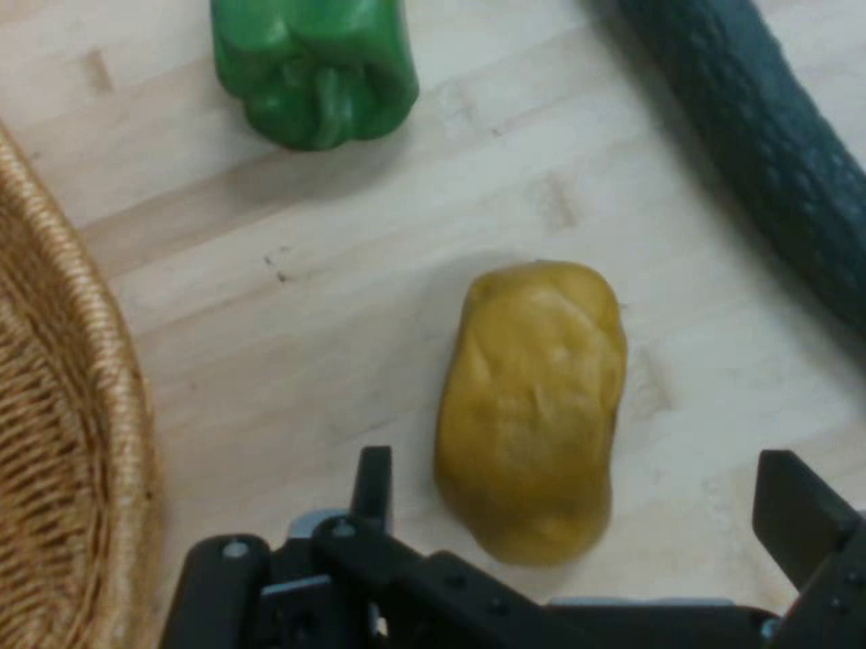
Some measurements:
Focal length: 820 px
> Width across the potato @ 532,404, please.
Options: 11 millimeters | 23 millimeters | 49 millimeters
49 millimeters
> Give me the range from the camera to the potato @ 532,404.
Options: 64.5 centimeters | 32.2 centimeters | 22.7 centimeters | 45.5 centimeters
22.7 centimeters
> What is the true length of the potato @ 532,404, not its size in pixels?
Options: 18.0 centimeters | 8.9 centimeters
8.9 centimeters
